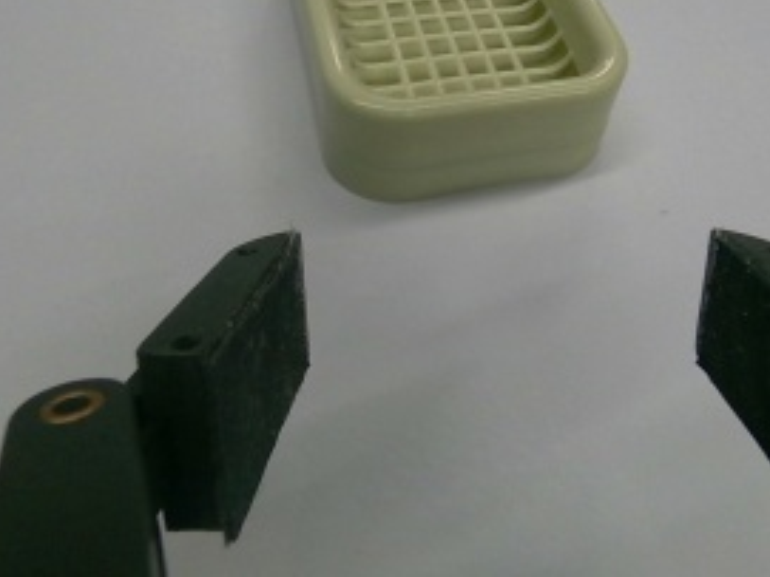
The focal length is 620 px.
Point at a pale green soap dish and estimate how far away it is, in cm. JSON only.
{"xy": [467, 58], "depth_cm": 18.6}
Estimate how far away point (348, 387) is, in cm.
14.4
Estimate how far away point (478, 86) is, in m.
0.18
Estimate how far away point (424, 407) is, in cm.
14.3
